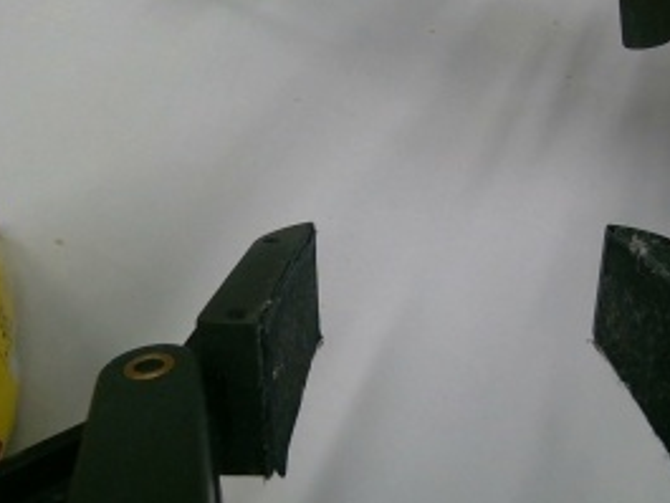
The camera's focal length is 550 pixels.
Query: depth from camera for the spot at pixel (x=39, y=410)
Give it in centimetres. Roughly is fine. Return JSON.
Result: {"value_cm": 17}
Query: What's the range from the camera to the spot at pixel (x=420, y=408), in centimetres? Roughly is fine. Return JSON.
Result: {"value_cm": 18}
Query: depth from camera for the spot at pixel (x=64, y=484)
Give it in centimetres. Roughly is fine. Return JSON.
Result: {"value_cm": 7}
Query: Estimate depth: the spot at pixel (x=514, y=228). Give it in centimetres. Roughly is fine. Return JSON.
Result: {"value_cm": 22}
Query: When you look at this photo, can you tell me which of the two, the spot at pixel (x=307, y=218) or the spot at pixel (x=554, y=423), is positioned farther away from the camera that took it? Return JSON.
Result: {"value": "spot at pixel (x=307, y=218)"}
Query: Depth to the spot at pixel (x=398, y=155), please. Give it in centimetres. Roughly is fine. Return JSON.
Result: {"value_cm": 23}
